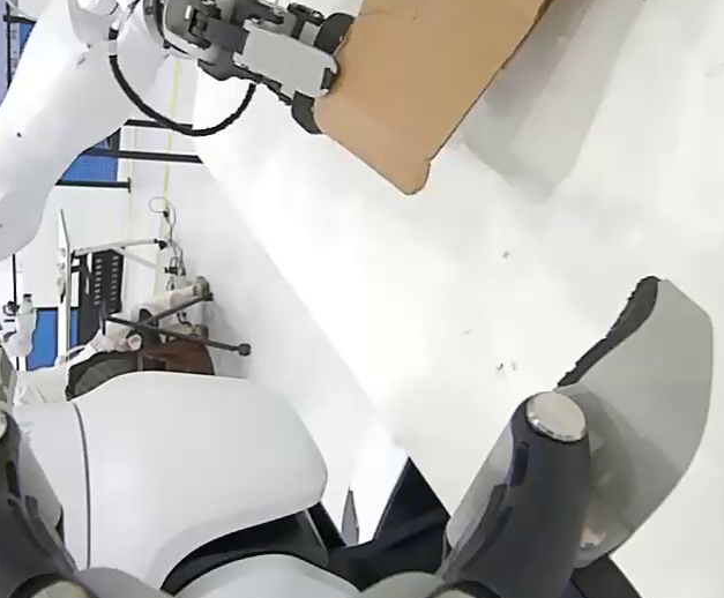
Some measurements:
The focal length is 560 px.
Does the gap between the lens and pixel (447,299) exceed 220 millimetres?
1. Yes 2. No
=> 1.
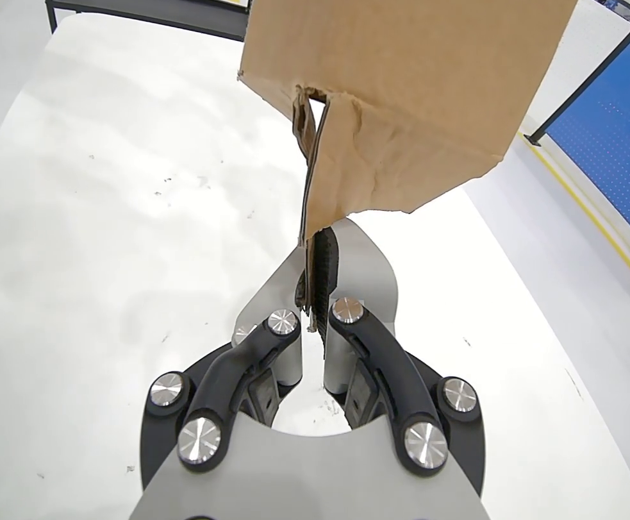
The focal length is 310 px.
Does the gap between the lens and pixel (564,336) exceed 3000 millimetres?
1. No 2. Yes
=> 1.
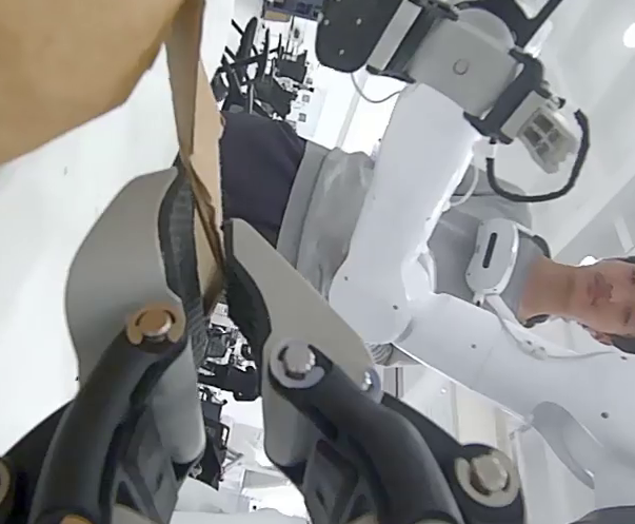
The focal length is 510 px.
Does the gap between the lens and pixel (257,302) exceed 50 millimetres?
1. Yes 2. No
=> 1.
